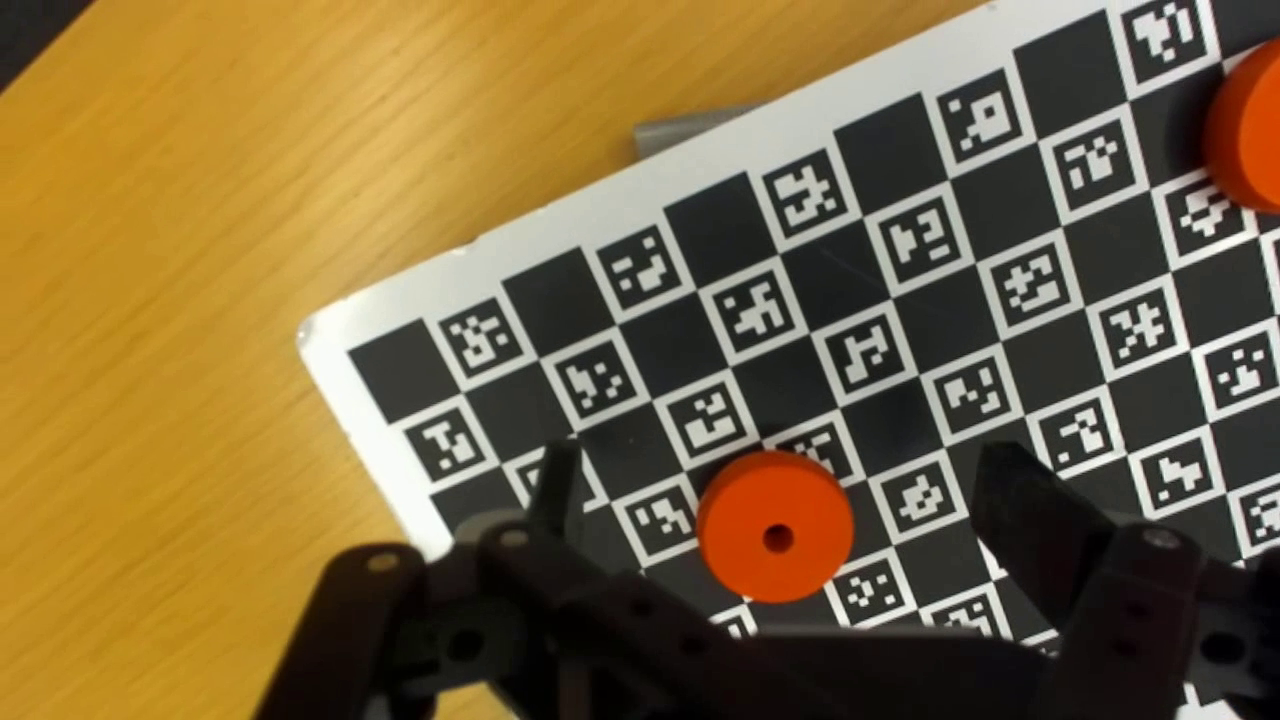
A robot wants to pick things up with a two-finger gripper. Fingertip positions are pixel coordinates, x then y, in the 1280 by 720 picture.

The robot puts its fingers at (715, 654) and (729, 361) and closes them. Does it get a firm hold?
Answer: Yes

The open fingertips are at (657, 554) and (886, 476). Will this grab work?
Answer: Yes

